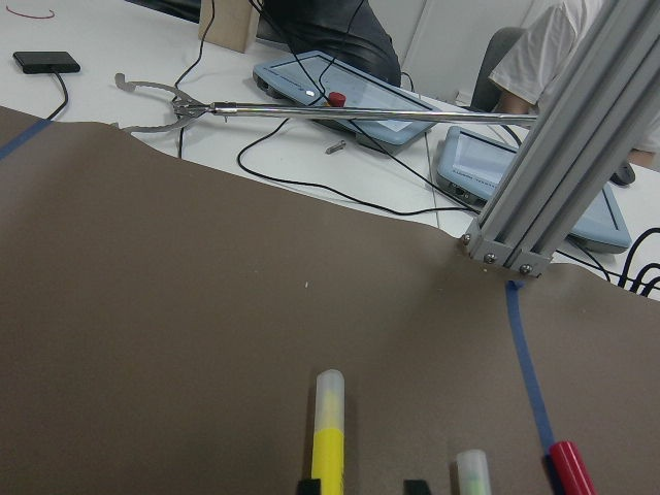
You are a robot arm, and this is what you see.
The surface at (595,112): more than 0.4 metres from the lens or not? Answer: no
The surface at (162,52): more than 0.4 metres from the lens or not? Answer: yes
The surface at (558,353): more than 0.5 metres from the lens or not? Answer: no
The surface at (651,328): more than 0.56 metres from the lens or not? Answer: no
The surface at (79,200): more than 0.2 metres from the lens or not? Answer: yes
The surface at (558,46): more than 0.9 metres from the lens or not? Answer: yes
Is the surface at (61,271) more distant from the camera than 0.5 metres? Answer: no
